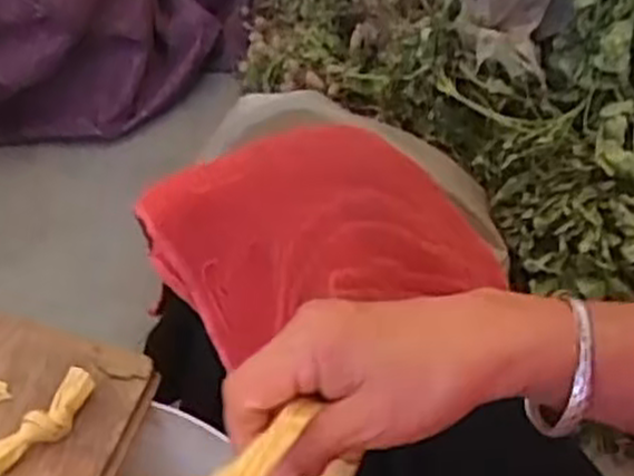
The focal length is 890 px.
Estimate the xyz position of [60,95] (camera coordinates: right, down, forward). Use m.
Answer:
(-0.336, -0.186, 1.172)

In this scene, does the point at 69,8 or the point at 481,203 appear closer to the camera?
the point at 481,203

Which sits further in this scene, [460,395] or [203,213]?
[203,213]

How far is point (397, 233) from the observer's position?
0.479m

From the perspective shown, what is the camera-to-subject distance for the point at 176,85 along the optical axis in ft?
4.034

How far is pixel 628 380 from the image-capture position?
1.265 feet

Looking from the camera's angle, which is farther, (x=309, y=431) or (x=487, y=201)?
(x=487, y=201)

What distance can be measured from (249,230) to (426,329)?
0.149 meters

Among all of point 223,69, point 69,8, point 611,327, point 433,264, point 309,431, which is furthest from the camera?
point 223,69

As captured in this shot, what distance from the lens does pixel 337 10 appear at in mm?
1226

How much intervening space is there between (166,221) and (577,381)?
0.238m

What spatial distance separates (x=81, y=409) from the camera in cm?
52.4

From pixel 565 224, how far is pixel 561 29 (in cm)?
20.0

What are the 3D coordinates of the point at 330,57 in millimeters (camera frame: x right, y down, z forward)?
(17, -236, 1183)

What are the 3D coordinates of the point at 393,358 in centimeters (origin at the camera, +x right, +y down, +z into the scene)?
(3.0, 4.8, 35.1)

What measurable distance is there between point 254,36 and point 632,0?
62.7 centimetres

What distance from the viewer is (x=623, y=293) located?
867 mm

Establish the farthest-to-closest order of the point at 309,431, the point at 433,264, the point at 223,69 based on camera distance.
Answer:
the point at 223,69 > the point at 433,264 > the point at 309,431

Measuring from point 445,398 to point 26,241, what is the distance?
31.71 inches

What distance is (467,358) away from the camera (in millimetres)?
360

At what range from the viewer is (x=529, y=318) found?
0.381 metres

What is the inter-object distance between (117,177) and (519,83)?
532 mm

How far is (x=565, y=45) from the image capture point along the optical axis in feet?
2.954
